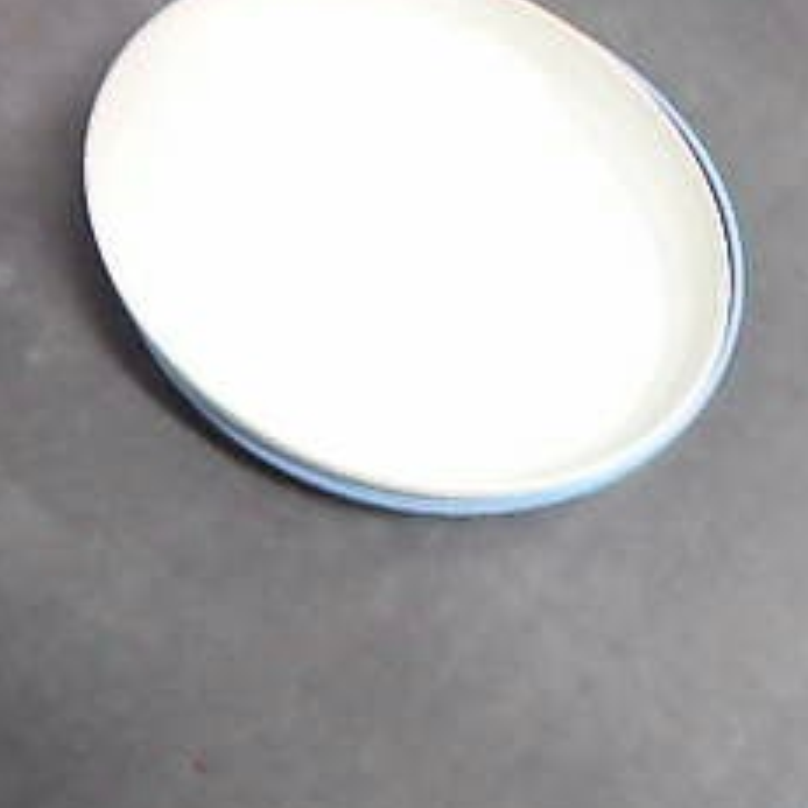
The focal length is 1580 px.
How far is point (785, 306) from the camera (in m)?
0.55
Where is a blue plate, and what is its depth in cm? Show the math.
Position in the image: (438, 501)
Edge pixels: (107, 76), (711, 401)
Span in the image = sqrt((711 - 107)**2 + (401 - 76)**2) = 686 px
Physical span ~ 20.8 cm
Distance = focal length * physical span / span in the image = 1580 * 20.8 / 686 = 47.9 cm
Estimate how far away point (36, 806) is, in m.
0.43
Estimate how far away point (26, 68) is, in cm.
52.4
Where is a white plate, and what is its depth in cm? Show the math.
Position in the image: (414, 229)
Edge pixels: (122, 47), (687, 423)
Span in the image = sqrt((687 - 122)**2 + (423 - 47)**2) = 679 px
Physical span ~ 20.7 cm
Distance = focal length * physical span / span in the image = 1580 * 20.7 / 679 = 48.2 cm
